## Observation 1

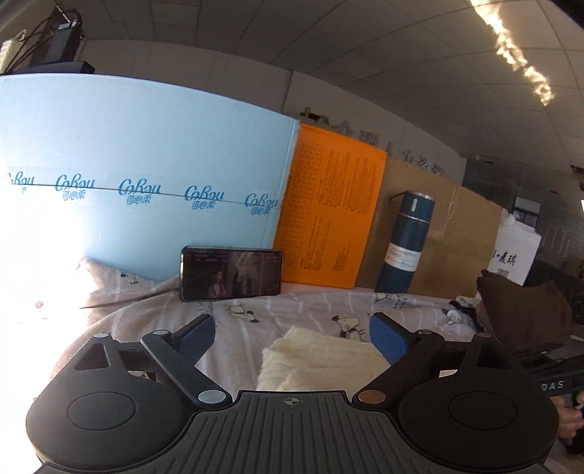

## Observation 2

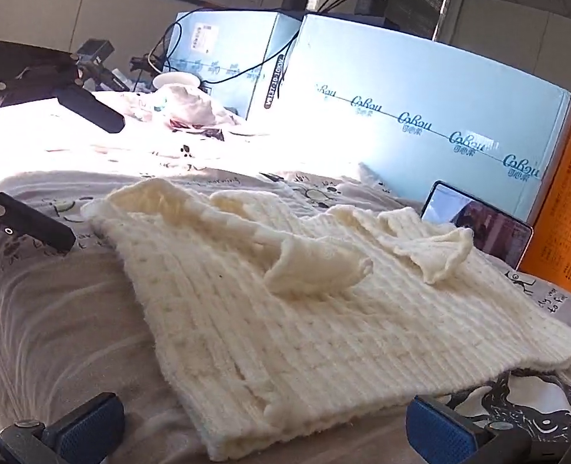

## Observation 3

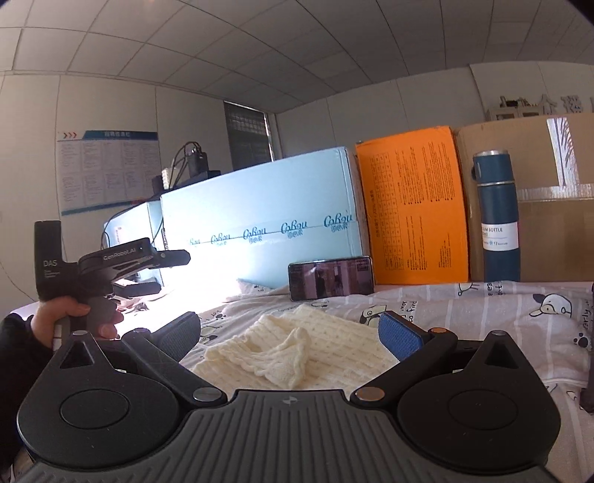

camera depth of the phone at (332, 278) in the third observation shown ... 0.509 metres.
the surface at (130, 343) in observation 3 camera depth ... 0.077 metres.
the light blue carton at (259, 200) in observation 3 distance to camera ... 0.552 metres.
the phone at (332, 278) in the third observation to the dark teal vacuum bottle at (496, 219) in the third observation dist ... 0.308 metres.
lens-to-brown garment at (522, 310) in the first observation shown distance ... 0.347 metres.
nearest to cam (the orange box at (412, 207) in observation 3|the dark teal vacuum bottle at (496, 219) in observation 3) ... The dark teal vacuum bottle.
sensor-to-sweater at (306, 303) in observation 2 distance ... 0.221 metres.
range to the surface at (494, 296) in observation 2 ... 0.344 metres.
